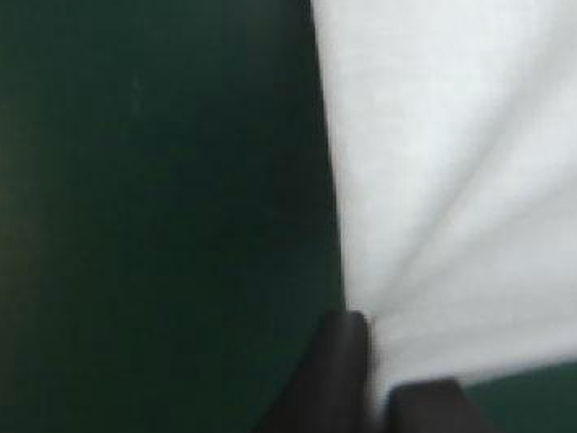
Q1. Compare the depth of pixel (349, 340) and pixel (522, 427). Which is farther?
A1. pixel (522, 427)

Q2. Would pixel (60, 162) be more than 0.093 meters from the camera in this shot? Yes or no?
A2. yes

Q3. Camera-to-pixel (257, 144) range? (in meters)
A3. 0.207

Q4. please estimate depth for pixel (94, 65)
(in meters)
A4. 0.201

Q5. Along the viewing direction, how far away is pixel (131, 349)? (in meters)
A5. 0.218

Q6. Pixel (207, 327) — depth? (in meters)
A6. 0.217

